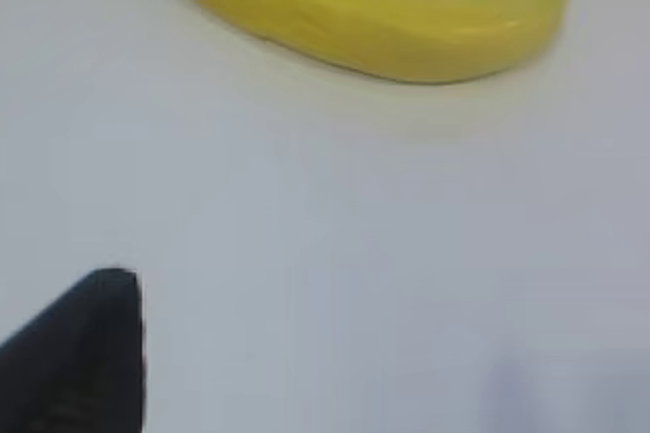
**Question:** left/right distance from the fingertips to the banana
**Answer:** 11 millimeters to the left.

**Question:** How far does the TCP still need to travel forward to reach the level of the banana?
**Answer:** About 290 millimeters.

